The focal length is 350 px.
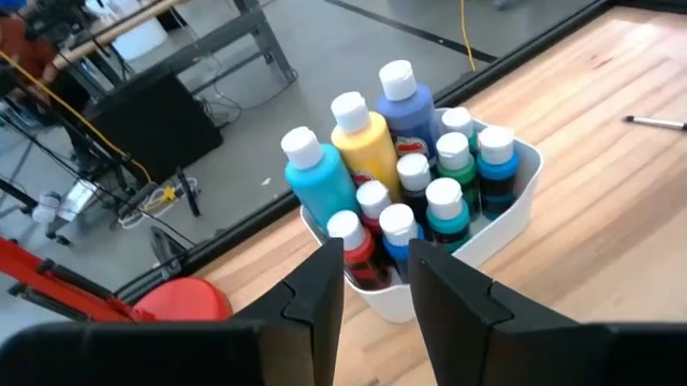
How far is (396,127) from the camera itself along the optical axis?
302 mm

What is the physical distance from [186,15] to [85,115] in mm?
2983

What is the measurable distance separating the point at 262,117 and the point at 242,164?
0.48 m

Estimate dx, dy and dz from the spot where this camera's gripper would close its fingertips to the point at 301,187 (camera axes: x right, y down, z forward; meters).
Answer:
(-0.046, -0.026, 0.169)

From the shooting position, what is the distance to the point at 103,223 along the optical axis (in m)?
2.22

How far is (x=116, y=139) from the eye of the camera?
198.4 centimetres

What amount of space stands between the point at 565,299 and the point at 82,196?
270.1cm

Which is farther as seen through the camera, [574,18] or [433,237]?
[574,18]

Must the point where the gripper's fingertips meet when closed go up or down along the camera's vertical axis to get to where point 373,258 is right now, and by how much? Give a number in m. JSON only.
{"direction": "down", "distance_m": 0.036}

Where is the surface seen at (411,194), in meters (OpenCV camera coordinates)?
(0.058, -0.001, 0.310)

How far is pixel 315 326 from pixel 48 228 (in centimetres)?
281.1

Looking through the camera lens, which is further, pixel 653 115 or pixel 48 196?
pixel 48 196

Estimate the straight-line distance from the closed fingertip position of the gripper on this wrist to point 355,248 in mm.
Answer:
180

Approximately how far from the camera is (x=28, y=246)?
2352 millimetres

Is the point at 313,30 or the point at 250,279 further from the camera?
the point at 313,30

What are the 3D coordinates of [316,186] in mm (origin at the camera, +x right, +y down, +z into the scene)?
(-24, -8, 276)

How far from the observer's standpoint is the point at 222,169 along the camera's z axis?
85.46 inches

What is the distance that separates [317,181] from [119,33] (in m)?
2.37

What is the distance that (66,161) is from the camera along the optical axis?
2597 millimetres

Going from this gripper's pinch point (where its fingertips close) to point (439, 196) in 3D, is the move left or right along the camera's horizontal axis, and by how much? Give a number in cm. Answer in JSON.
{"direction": "right", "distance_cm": 6.2}

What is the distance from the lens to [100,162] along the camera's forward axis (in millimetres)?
2325

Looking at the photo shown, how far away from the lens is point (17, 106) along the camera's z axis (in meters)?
2.08

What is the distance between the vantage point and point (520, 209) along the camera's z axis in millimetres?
301

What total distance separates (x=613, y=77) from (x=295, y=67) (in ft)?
8.66

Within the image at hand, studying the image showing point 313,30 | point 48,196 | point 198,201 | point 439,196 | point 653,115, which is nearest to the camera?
point 439,196

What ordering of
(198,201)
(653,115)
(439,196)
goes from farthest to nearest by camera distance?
(198,201) → (653,115) → (439,196)

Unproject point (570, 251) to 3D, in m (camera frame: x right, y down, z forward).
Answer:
(0.201, 0.050, 0.308)
